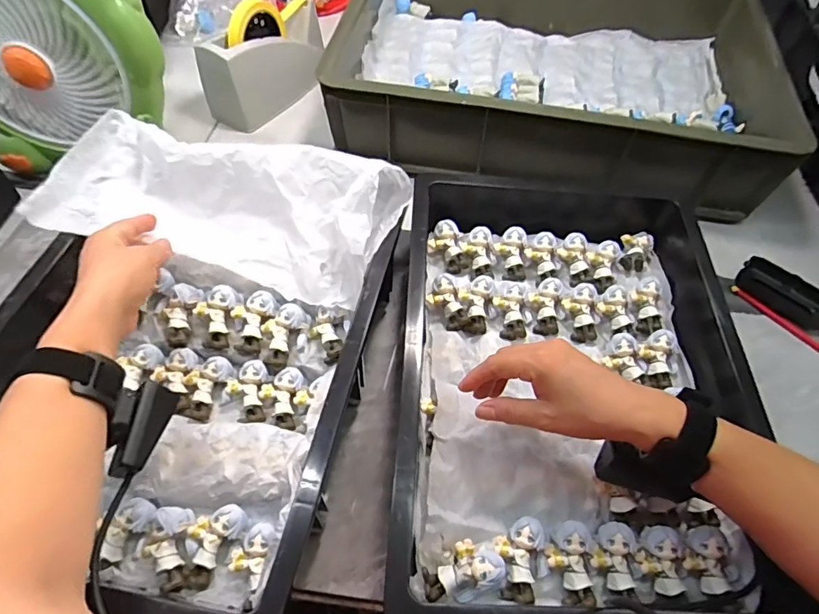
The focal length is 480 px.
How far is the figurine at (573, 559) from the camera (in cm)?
38.2
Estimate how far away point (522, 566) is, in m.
0.370
